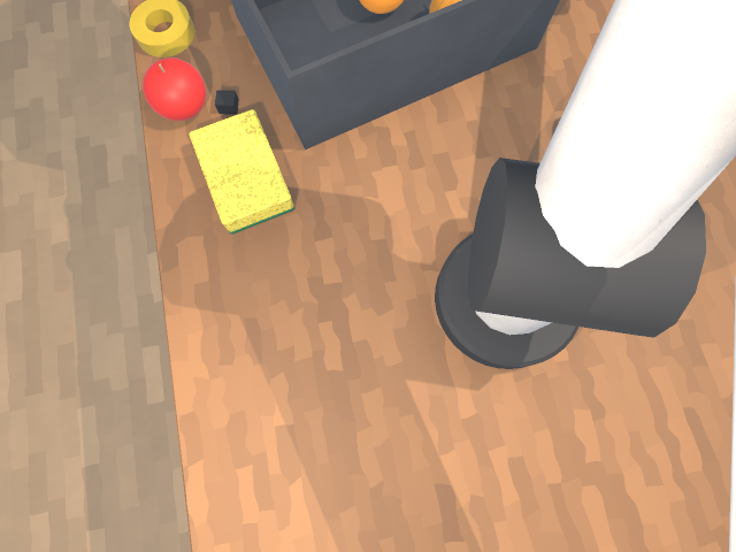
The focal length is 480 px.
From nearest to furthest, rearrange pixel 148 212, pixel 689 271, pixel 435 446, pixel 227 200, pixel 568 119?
pixel 568 119, pixel 689 271, pixel 435 446, pixel 227 200, pixel 148 212

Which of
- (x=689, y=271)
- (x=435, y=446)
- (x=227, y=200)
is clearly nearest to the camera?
(x=689, y=271)

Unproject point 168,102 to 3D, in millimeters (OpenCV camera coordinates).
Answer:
(-206, -178, 494)

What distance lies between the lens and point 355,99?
0.49m

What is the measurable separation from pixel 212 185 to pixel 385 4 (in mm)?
285

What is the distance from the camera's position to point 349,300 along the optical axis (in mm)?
486

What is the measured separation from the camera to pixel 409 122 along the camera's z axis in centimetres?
54.0

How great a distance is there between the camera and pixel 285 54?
0.56m

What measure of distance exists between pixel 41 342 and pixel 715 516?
1340mm

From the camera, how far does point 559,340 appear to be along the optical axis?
0.44 m

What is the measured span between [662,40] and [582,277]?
13.2cm

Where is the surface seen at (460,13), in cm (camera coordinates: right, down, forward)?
(8.6, -24.3, 44.3)

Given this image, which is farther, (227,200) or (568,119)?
(227,200)

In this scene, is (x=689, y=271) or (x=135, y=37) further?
(x=135, y=37)

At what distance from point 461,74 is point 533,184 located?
0.31 m

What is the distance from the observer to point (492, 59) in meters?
0.54

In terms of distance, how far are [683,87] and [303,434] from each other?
0.39 metres

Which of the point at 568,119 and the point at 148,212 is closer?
the point at 568,119

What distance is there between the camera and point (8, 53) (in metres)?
1.39

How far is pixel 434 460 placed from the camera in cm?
44.7

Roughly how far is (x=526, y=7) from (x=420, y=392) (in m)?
0.40

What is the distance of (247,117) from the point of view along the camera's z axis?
0.51 m

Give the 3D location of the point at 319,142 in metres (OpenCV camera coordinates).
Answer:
(-0.054, -0.148, 0.529)
